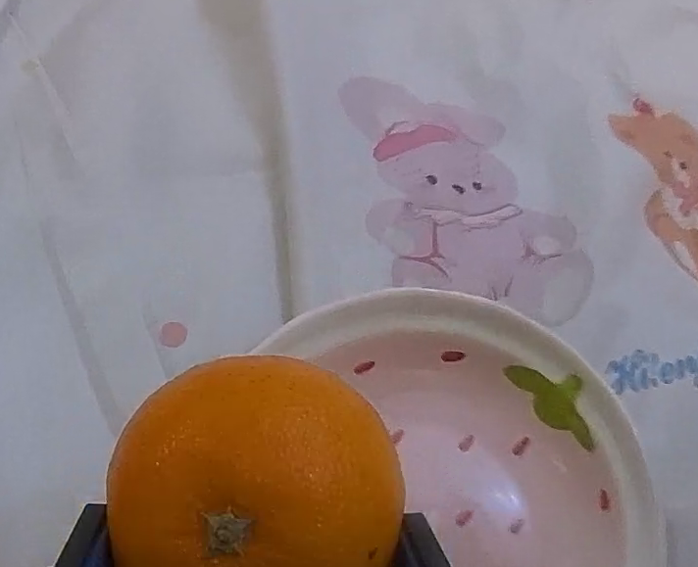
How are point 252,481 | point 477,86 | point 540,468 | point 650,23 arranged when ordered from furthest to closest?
point 650,23
point 477,86
point 540,468
point 252,481

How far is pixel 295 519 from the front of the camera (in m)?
0.091

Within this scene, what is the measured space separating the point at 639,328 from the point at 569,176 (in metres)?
0.092

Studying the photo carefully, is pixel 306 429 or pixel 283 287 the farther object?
pixel 283 287

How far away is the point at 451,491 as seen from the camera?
0.756 ft

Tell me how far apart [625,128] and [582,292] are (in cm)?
13.9

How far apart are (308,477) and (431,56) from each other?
1.028ft

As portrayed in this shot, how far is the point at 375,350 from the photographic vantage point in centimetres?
23.9

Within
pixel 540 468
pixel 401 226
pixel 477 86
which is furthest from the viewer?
pixel 477 86

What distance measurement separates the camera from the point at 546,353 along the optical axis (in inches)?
9.66

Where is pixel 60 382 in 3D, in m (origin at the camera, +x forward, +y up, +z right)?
(0.204, -0.035, -0.107)

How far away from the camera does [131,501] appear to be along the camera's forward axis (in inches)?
3.62

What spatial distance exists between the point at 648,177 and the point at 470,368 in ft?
0.615

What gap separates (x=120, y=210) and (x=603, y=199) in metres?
0.250

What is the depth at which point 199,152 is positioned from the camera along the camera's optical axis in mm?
273

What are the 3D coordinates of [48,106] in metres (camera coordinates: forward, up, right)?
(0.268, 0.094, -0.146)

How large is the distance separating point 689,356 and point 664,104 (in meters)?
0.197

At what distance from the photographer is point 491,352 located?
0.248m

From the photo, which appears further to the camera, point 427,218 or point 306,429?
point 427,218

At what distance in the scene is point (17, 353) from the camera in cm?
20.3

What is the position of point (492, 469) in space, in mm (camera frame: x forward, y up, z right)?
(238, -75, 61)

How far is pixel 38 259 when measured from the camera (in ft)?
0.738

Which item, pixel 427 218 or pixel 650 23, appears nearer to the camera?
pixel 427 218
